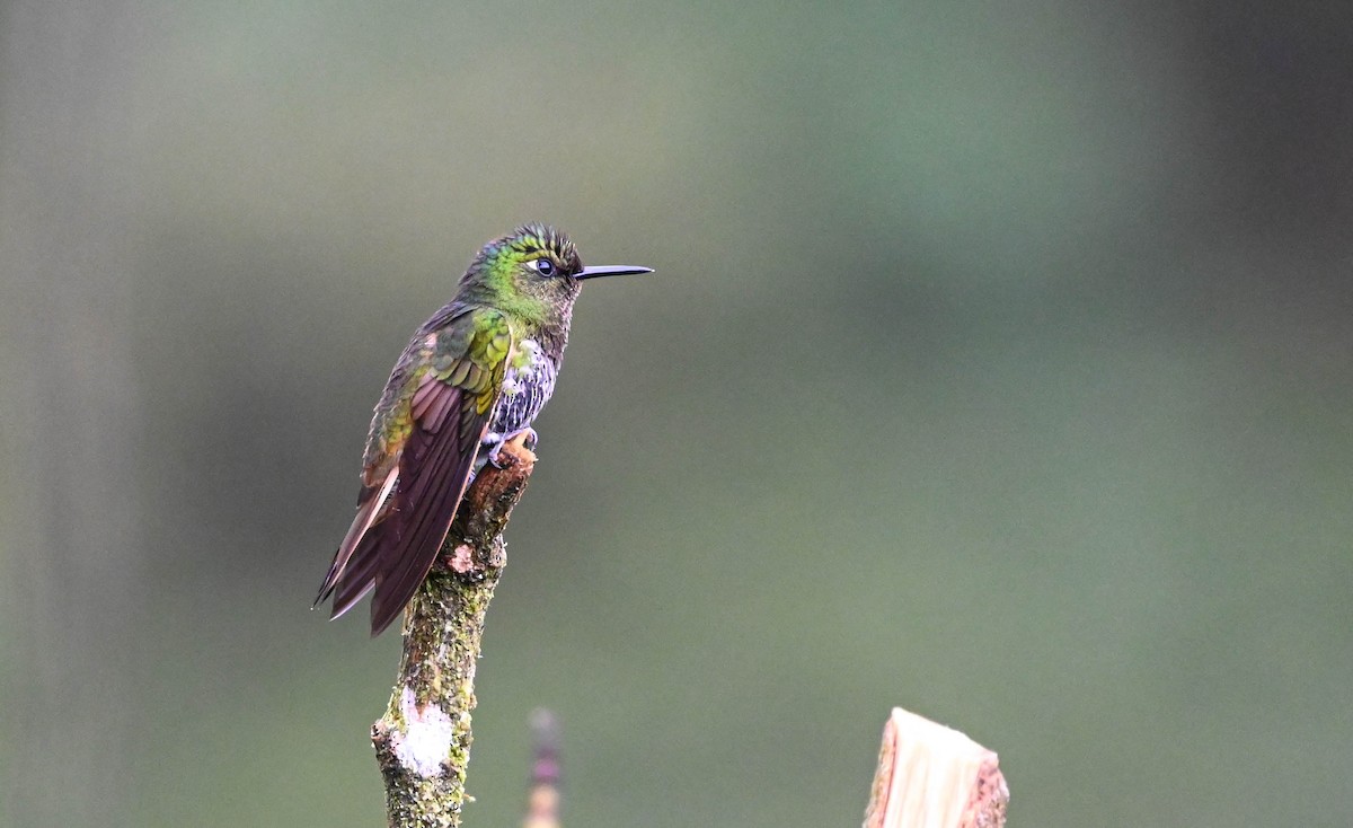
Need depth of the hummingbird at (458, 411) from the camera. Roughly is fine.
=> ~47 cm
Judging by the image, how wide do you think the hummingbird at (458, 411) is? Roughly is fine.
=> ~3 cm
